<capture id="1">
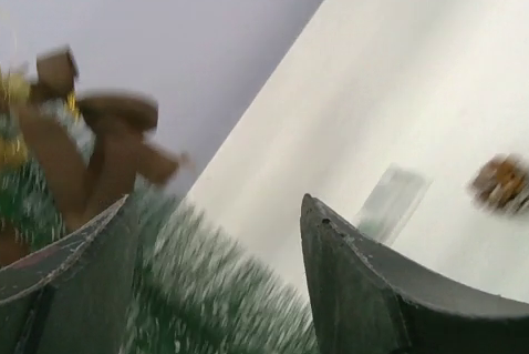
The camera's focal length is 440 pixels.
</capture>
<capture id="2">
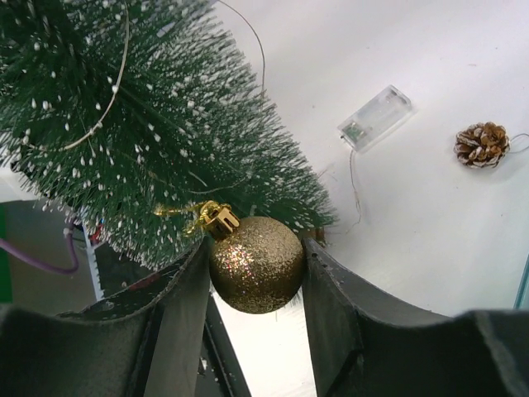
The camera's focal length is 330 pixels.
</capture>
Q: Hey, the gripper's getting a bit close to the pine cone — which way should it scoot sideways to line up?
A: right
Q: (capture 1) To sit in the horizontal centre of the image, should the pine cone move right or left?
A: left
